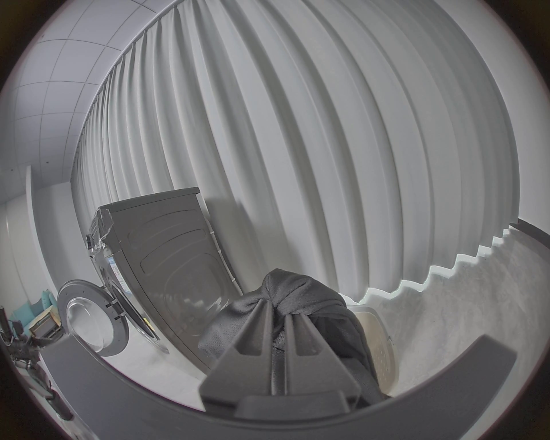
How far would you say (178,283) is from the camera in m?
0.412

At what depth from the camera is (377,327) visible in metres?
0.297

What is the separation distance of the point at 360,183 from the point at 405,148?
27.4cm

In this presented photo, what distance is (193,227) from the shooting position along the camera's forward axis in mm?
542

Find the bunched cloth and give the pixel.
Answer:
(298, 292)

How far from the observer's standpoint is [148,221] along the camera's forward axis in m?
0.371

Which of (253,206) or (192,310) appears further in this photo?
(253,206)

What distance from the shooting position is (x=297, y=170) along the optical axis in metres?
0.608

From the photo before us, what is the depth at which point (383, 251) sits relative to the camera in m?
0.620

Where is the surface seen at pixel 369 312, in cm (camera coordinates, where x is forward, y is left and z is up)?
(33.2, -26.3, -26.3)

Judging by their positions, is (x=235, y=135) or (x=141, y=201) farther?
(x=235, y=135)

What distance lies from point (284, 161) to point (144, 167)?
3.414 ft

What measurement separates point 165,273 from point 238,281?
0.449m

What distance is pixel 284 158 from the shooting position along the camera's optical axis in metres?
0.612

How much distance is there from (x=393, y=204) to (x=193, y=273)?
0.860 metres

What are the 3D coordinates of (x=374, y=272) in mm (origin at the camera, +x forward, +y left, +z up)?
(668, -522, -278)

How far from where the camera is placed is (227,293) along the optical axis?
2.007 ft

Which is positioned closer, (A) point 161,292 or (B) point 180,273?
(A) point 161,292
